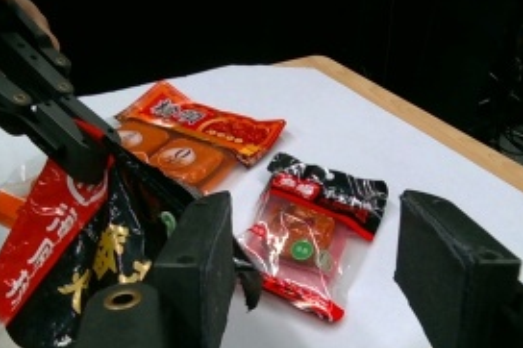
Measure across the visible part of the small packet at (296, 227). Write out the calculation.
Physical size ≈ 8.7 cm
Edge pixels: (257, 212), (355, 251)
Apparent size = √((355 − 257)² + (251 − 212)²) = 105 px
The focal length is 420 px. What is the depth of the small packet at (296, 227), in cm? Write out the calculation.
Distance = focal length × physical size / apparent size = 420 × 8.7 / 105 = 34.8 cm
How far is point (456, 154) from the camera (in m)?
0.465
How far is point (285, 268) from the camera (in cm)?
31.5
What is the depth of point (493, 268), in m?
0.070
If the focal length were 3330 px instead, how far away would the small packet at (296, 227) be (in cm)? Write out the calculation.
Distance = focal length × physical size / apparent size = 3330 × 8.7 / 105 = 275.9 cm
